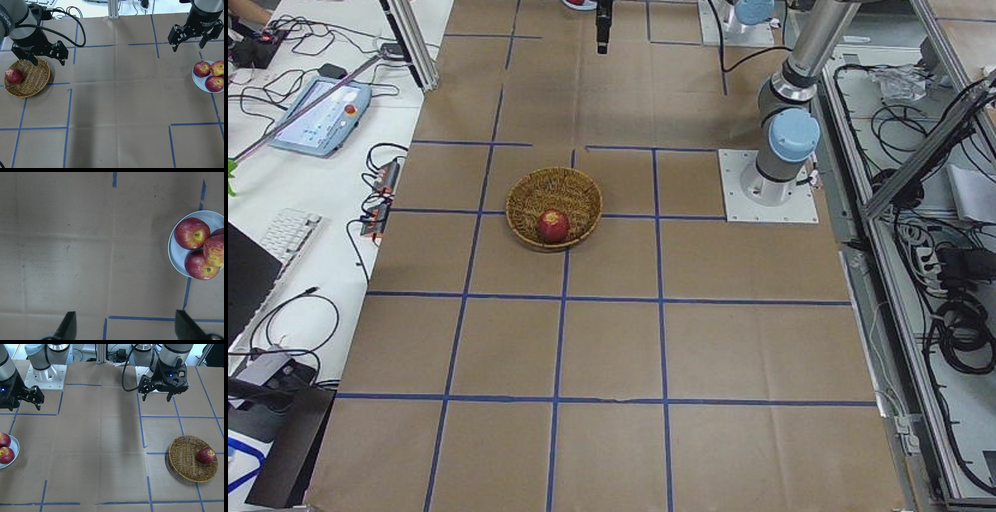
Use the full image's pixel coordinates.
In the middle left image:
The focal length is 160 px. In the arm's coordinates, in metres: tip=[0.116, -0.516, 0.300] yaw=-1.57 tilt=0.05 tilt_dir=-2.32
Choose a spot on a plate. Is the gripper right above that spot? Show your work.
Plate: at (175, 256)
Spot straight below the gripper: (113, 262)
Offset right in the picture ≈ 0.171 m
Offset up in the picture ≈ 0.015 m
Picture right, in the arm's axes = (cos(yaw), sin(yaw)) = (cos(-1.57), sin(-1.57)) = (0.001, -1.000)
Picture up, in the arm's axes = (-sin(yaw), cos(yaw)) = (1.000, 0.001)
Move = offset right · picture right + offset up · picture up = 0.171 · (0.001, -1.000) + 0.015 · (1.000, 0.001) = (0.015, -0.171) m
New position = tip + move = (0.116, -0.516) + (0.015, -0.171) = (0.131, -0.687) m
Distance to move = √(0.015² + (-0.171)²) = 0.172 m
Lined up (within 0.02 m)? 0.172 ≥ 0.02, so no
